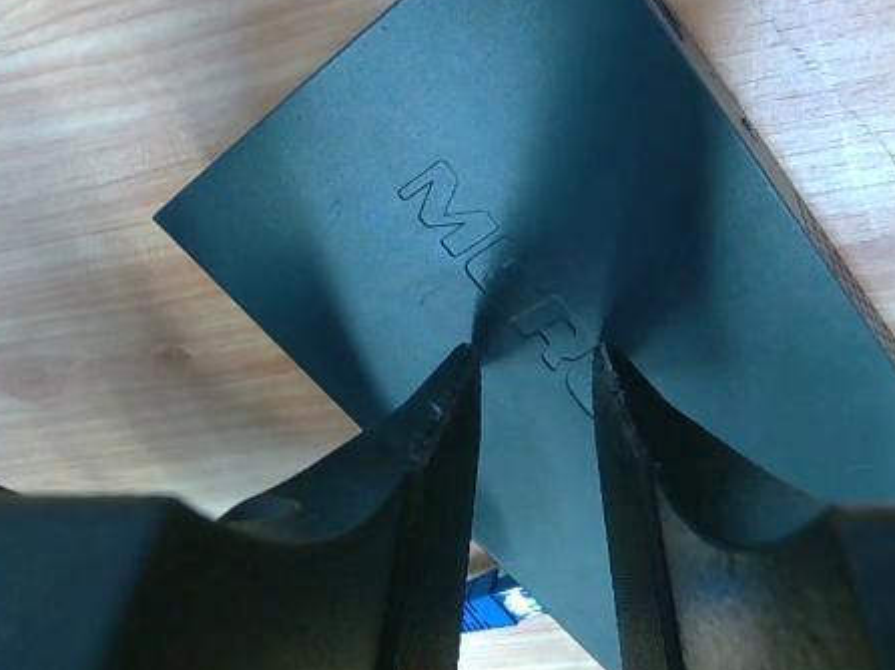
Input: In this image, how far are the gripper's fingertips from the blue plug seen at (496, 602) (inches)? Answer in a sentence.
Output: From the end effector fingertips to the blue plug seen at (496, 602) it is 3.4 inches.
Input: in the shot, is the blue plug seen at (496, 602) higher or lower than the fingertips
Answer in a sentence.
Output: The blue plug seen at (496, 602) is lower in the shot.
